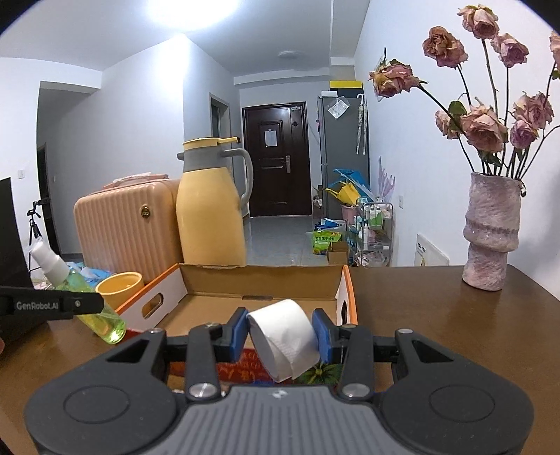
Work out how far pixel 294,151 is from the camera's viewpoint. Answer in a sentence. The depth of pixel 294,151 is 432.4 cm.
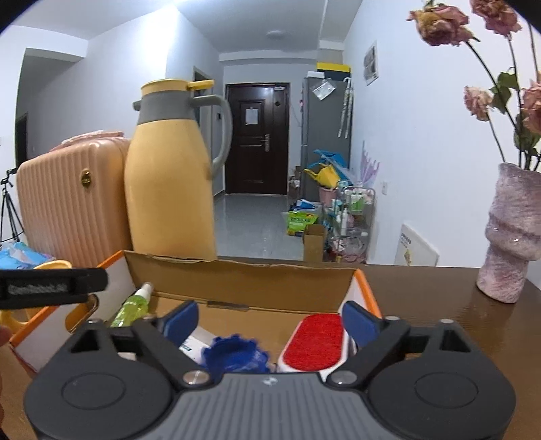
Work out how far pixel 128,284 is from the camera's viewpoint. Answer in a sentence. The depth of pixel 128,284 is 32.7 cm.
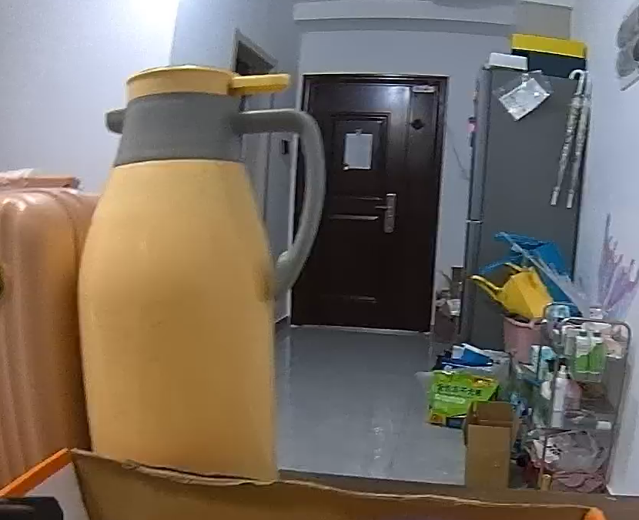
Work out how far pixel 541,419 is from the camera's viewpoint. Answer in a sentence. The depth of pixel 541,419 is 185.9 cm.
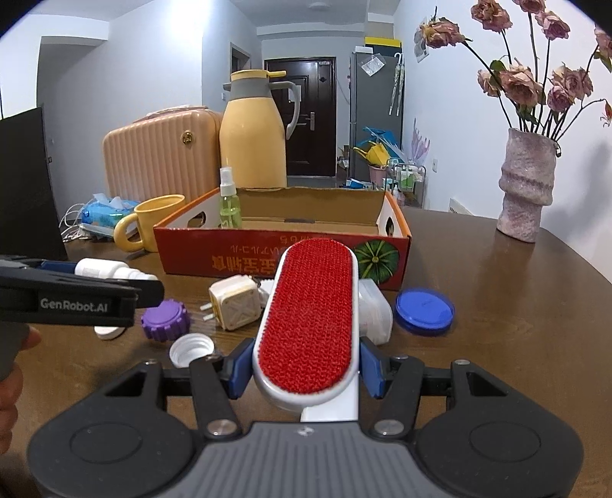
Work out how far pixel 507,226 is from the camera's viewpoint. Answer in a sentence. The depth of pixel 507,226 is 51.1 cm.
